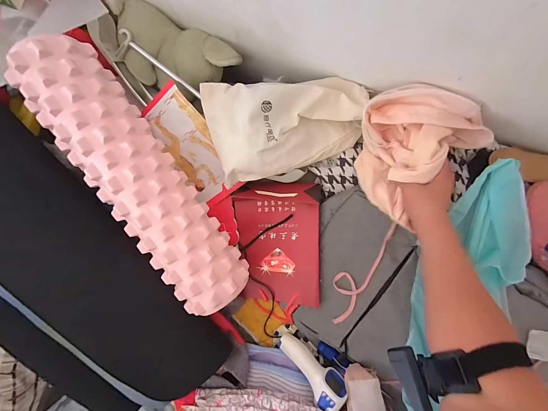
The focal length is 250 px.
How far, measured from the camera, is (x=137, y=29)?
40.7 cm

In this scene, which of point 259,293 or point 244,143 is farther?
point 259,293

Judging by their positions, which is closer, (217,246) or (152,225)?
(152,225)

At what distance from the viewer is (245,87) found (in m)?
0.394

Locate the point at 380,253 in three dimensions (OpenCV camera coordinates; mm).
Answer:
(178, 80, 422)

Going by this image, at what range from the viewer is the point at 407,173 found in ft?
1.164

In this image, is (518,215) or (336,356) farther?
(336,356)

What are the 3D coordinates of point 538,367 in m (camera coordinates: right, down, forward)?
(0.364, 0.223, 0.347)

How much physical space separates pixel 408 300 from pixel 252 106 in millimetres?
382

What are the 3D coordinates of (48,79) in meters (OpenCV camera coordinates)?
(-0.294, -0.164, 0.329)

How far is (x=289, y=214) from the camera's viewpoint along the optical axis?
459 mm

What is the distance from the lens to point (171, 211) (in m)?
0.369

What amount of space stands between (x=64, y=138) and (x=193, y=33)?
0.257 m

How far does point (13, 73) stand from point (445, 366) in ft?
2.061

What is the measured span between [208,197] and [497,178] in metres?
0.445

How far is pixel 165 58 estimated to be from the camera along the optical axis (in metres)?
0.428

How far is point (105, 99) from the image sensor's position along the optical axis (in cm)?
35.9

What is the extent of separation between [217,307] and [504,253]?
406 millimetres

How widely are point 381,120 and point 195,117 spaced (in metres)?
0.295

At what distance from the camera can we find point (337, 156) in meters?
0.455

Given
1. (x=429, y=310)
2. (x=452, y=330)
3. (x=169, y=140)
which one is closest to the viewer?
(x=452, y=330)

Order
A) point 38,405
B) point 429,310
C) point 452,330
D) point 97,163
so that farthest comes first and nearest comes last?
point 38,405
point 97,163
point 429,310
point 452,330

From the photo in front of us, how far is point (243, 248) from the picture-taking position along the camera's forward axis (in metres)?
0.483
